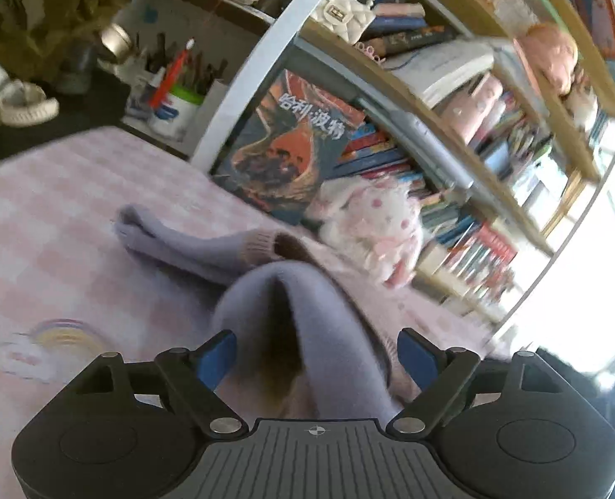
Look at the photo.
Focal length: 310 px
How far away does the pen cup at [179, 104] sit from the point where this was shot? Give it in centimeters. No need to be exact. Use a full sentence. The pen cup at [179, 104] appears at a camera distance of 51 cm.
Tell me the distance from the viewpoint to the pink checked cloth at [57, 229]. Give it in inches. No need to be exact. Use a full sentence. The distance from the camera to the pink checked cloth at [57, 229] is 8 in.
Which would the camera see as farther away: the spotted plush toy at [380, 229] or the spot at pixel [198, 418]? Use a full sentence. Looking at the spotted plush toy at [380, 229] and the spot at pixel [198, 418], the one further back is the spotted plush toy at [380, 229].
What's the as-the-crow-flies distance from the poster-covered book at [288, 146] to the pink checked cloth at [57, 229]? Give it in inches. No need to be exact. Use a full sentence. Between the poster-covered book at [288, 146] and the pink checked cloth at [57, 229], the distance is 15 in.
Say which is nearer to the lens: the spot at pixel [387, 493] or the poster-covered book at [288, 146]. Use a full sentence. Between the spot at pixel [387, 493] and the poster-covered book at [288, 146], the one more in the foreground is the spot at pixel [387, 493].
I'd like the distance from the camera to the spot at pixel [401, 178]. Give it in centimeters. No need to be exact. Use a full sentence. The spot at pixel [401, 178] sits 66 cm from the camera.
